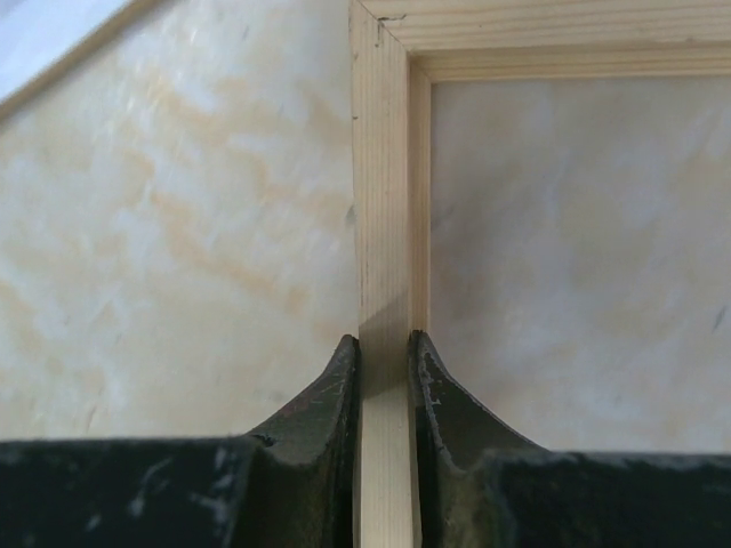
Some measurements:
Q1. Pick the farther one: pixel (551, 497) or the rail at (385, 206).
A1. The rail at (385, 206).

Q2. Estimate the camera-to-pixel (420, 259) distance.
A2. 0.147 meters.

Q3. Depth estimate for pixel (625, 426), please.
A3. 0.154 meters.

